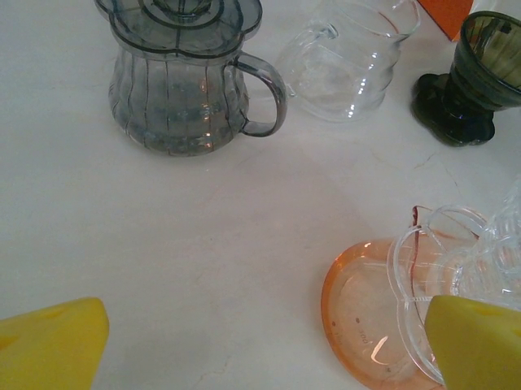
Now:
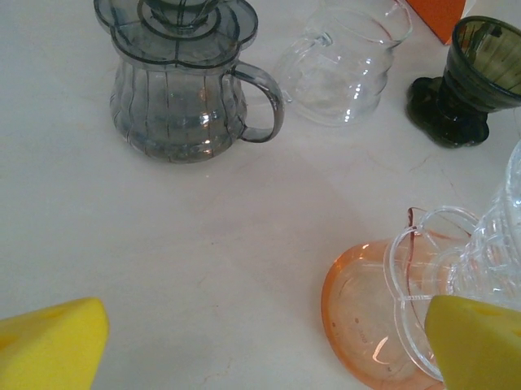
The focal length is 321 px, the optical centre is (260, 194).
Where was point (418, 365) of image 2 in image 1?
[419, 366]
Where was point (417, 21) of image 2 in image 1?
[423, 16]
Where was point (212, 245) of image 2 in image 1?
[211, 241]
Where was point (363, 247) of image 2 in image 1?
[365, 245]
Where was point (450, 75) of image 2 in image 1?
[457, 71]
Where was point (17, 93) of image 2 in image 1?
[14, 81]
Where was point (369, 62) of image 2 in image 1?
[375, 57]
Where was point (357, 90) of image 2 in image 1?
[362, 85]
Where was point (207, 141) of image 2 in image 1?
[208, 134]
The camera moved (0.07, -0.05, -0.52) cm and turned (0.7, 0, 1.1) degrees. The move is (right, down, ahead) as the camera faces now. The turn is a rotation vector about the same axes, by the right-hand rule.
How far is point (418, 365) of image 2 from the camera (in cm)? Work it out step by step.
In image 1: (419, 366)
Lens distortion: small
Corrected for the turn = (419, 366) rotated by (-0.7, 0, -1.1) degrees = (423, 368)
Parallax in x = 423 - 418 = 5 px, too small to triangulate
Depth by eye ≈ 22.5 cm
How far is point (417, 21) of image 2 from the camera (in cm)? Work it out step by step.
In image 1: (423, 16)
Lens distortion: small
Corrected for the turn = (423, 16) rotated by (-0.7, 0, -1.1) degrees = (419, 18)
Parallax in y = 18 - 21 = -3 px, too small to triangulate
Depth by eye ≈ 42.9 cm
